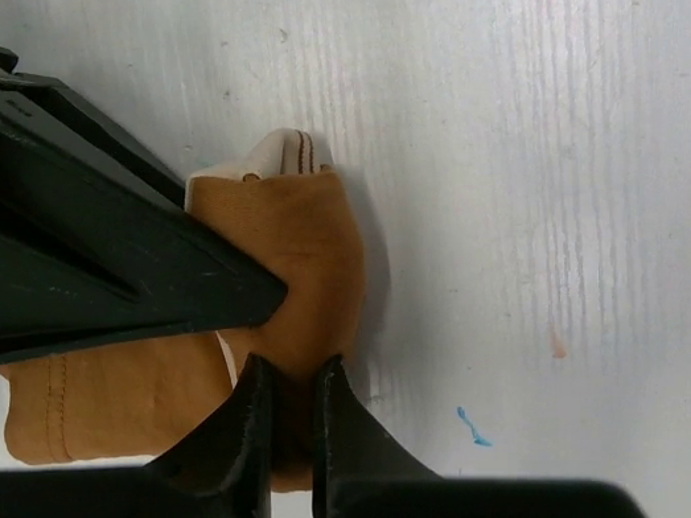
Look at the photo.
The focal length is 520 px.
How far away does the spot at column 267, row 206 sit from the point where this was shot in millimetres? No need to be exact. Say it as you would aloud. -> One hundred twenty-three millimetres
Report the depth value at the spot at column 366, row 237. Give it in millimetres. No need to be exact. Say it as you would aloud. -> One hundred fifty-three millimetres
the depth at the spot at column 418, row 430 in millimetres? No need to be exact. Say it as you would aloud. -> One hundred sixty-four millimetres
